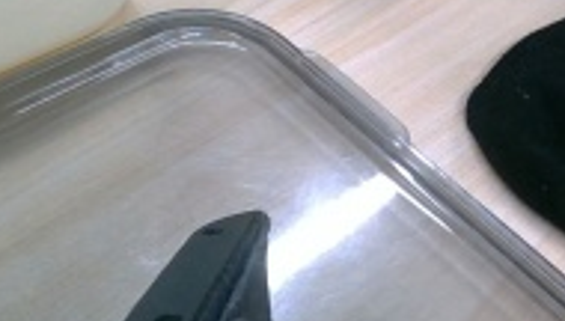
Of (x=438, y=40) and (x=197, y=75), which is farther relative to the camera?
(x=438, y=40)

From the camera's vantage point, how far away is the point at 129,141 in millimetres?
178

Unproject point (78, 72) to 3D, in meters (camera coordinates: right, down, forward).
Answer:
(-0.055, -0.024, 0.190)

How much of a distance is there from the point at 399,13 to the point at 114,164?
112mm

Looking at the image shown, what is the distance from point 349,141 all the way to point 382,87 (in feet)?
0.087

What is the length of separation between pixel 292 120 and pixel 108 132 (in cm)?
5.0

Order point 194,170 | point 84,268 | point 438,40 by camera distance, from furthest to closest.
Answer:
1. point 438,40
2. point 194,170
3. point 84,268

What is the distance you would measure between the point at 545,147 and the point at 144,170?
4.51 inches

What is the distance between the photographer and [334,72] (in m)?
0.201

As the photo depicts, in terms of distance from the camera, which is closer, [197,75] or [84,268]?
[84,268]

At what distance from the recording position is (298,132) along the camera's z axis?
187 mm

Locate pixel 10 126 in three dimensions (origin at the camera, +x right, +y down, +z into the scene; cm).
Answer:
(-6.8, -0.8, 17.6)

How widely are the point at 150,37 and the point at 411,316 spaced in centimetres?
11.2

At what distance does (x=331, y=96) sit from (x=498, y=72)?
5.8 centimetres

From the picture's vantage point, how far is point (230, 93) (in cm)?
19.2

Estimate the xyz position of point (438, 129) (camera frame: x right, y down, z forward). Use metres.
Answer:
(0.048, -0.010, 0.195)

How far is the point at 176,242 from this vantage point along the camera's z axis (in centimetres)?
16.1

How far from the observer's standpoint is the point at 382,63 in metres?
0.209

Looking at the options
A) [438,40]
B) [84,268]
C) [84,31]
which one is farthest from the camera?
[438,40]

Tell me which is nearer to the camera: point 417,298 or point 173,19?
point 417,298

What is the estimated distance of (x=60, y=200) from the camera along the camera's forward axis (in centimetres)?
16.5

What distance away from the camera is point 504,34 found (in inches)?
8.92

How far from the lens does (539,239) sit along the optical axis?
0.174 meters
